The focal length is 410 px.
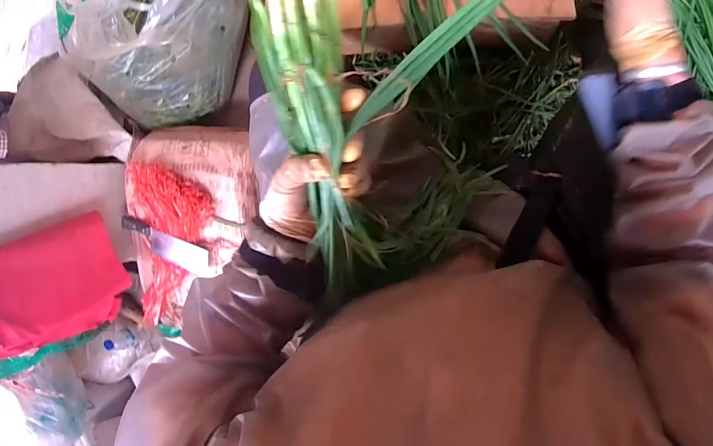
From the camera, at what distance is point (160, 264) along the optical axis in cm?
88.6

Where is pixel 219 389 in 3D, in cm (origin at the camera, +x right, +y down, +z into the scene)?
(-11.3, 14.2, 30.3)

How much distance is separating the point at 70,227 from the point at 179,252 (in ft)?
0.879

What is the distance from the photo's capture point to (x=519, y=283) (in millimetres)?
291

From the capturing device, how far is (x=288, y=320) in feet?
1.305

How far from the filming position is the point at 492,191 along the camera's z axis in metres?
0.466

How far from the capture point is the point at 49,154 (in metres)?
0.857

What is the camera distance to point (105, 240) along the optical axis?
791mm

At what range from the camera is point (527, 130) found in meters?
0.731

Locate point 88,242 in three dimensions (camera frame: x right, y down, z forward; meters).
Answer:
(-0.604, 0.074, 0.771)

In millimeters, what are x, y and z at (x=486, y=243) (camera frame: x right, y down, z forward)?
(130, 23, 396)

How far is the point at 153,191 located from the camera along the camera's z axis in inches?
31.52

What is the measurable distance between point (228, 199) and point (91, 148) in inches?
19.46

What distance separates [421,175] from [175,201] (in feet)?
1.810

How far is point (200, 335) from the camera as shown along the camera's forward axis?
359mm

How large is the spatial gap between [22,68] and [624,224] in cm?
194.3
